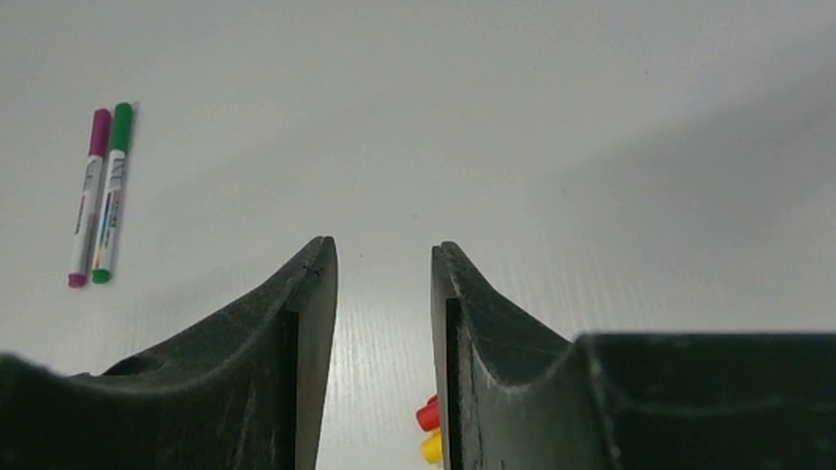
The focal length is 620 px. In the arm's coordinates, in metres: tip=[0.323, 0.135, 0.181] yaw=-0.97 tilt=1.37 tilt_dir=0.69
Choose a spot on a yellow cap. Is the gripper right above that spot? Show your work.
Yellow cap: at (429, 450)
Spot straight below the gripper: (543, 369)
Offset right in the picture ~ -0.055 m
Offset up in the picture ~ -0.035 m
Picture right, in the arm's axes = (cos(yaw), sin(yaw)) = (cos(-0.97), sin(-0.97)) = (0.565, -0.825)
Picture up, in the arm's axes = (-sin(yaw), cos(yaw)) = (0.825, 0.565)
Move = offset right * picture right + offset up * picture up = -0.055 * (0.565, -0.825) + (-0.035) * (0.825, 0.565) = (-0.060, 0.026) m
New position = tip + move = (0.323, 0.135) + (-0.060, 0.026) = (0.263, 0.161) m
Distance to move = sqrt((-0.060)**2 + 0.026**2) = 0.065 m
Lined up (within 0.02 m)? 0.065 >= 0.02, so no
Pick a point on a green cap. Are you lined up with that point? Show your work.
Green cap: at (120, 134)
Spot straight below the gripper: (543, 369)
Offset right in the picture ~ -0.296 m
Offset up in the picture ~ 0.186 m
Picture right, in the arm's axes = (cos(yaw), sin(yaw)) = (cos(-0.97), sin(-0.97)) = (0.565, -0.825)
Picture up, in the arm's axes = (-sin(yaw), cos(yaw)) = (0.825, 0.565)
Move = offset right * picture right + offset up * picture up = -0.296 * (0.565, -0.825) + 0.186 * (0.825, 0.565) = (-0.014, 0.349) m
New position = tip + move = (0.323, 0.135) + (-0.014, 0.349) = (0.309, 0.484) m
Distance to move = sqrt((-0.014)**2 + 0.349**2) = 0.349 m
Lined up (within 0.02 m)? 0.349 >= 0.02, so no
